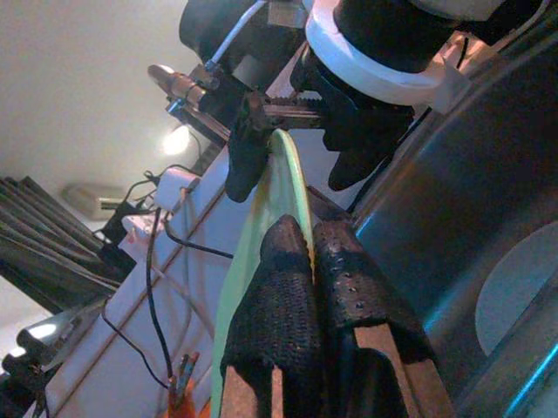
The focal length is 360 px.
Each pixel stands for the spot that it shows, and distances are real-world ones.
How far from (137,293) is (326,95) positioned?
1.757ft

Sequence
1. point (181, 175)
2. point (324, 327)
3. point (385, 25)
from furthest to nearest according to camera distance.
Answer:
point (181, 175), point (385, 25), point (324, 327)

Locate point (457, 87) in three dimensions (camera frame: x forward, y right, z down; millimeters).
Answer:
(476, 245, -169)

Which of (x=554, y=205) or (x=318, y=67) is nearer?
(x=318, y=67)

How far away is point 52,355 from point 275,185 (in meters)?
0.594

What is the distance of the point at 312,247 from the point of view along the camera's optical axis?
85 mm

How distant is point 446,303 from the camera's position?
48.0 cm

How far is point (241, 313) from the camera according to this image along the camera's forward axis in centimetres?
6.7

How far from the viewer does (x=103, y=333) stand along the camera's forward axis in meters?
0.592

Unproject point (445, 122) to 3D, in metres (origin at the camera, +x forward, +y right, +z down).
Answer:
(0.487, 0.232, -0.123)

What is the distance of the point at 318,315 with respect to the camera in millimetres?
65

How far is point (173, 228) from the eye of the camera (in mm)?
585

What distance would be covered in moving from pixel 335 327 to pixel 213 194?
549mm

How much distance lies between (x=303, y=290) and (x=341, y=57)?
11.5 cm

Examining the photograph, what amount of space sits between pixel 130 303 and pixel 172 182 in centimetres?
21.9

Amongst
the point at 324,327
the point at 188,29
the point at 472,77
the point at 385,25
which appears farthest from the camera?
the point at 188,29

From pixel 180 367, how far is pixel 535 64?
0.501 m

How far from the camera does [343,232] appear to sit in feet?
0.278

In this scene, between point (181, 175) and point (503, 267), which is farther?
point (181, 175)

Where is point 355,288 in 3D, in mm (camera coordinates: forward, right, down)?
(65, 14, 15)

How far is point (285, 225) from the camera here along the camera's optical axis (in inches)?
3.50

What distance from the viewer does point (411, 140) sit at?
0.555 metres

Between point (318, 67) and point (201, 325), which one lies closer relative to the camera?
point (318, 67)
